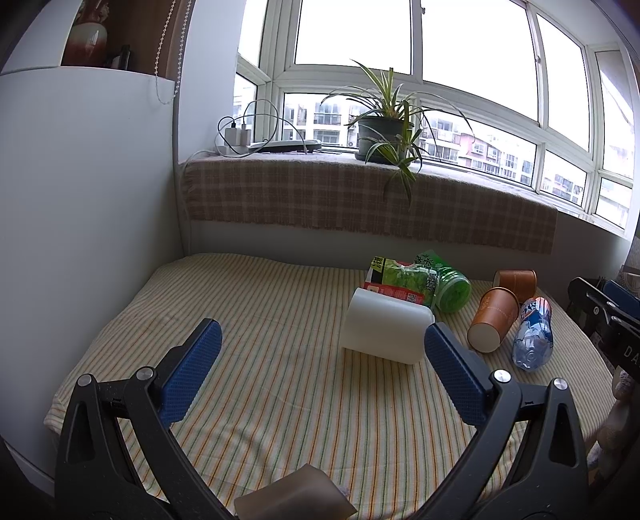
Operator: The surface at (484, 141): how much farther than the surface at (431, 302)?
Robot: About 765 millimeters
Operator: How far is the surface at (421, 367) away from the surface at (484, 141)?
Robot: About 1361 millimeters
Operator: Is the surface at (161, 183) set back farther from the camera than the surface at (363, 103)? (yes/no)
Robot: No
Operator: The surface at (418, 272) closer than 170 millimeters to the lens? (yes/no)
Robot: No
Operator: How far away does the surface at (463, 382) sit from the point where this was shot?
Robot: About 66 millimeters
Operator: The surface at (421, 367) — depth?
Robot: About 256 millimeters
